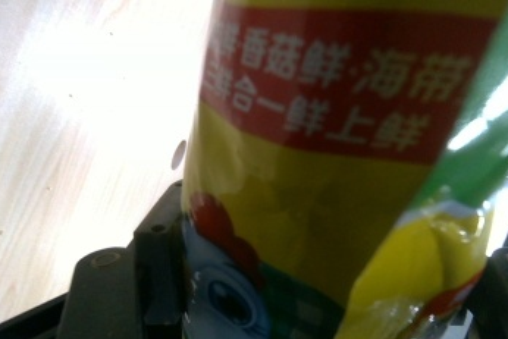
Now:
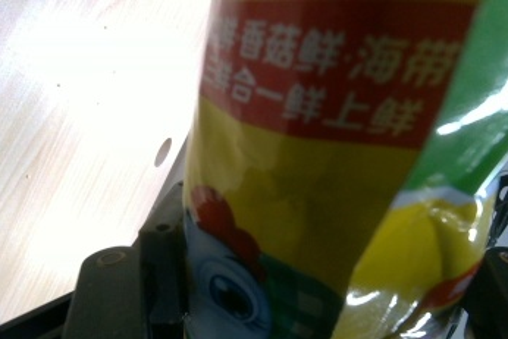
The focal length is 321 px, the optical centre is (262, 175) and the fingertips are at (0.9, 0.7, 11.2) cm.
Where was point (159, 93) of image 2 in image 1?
[168, 95]
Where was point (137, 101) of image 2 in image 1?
[147, 106]
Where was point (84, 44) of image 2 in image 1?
[91, 52]
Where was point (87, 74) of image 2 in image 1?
[97, 81]
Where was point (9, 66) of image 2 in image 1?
[21, 80]
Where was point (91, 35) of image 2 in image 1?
[97, 42]
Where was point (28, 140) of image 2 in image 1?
[46, 152]
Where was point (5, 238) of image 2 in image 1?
[33, 250]
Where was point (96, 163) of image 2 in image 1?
[114, 170]
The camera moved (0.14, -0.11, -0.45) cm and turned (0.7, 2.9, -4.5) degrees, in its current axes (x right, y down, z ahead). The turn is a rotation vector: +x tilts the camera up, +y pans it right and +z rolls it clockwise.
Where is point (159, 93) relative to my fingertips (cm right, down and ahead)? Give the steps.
In image 1: (168, 95)
Lens distortion: small
Without the rotation = (168, 95) rotated by (-0.7, -2.9, 4.5) degrees = (157, 90)
Shift in y = 90 - 93 = -3 px, too small to triangulate
Depth ~ 31.7 cm
Right of the camera = (x - centre x) * depth / focal length = (159 - 262) * 31.7 / 321 = -10.2 cm
Down from the camera = (y - centre y) * depth / focal length = (93 - 175) * 31.7 / 321 = -8.1 cm
Offset = (right, down, depth) - fingertips = (-10.2, -8.1, 31.7) - (0.9, 0.7, 11.2) = (-11.1, -8.8, 20.5) cm
Would the fingertips close on that exact spot? no
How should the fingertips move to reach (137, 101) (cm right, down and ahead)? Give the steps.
In image 1: (147, 106)
Lens distortion: small
Without the rotation = (147, 106) rotated by (-0.7, -2.9, 4.5) degrees = (134, 99)
Shift in x = 134 - 137 = -3 px, too small to triangulate
Depth ~ 28.5 cm
Right of the camera = (x - centre x) * depth / focal length = (137 - 262) * 28.5 / 321 = -11.1 cm
Down from the camera = (y - centre y) * depth / focal length = (101 - 175) * 28.5 / 321 = -6.6 cm
Offset = (right, down, depth) - fingertips = (-11.1, -6.6, 28.5) - (0.9, 0.7, 11.2) = (-12.0, -7.3, 17.3) cm
Would the fingertips close on that exact spot? no
